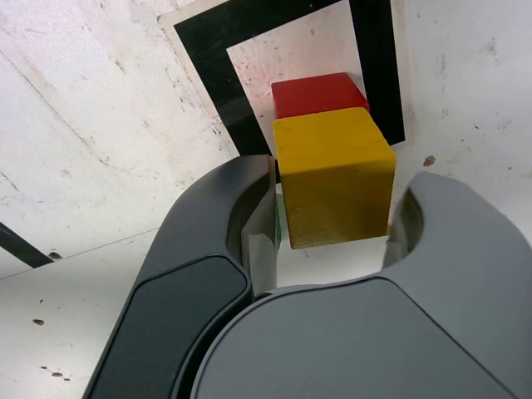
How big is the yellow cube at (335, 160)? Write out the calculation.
True size ≈ 5.0 cm
Opposite edges: (328, 111), (348, 240)
Size in the image = √((348 − 328)² + (240 − 111)²) = 131 px
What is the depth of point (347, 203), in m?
0.111
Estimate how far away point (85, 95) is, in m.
0.167
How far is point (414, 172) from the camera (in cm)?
21.3
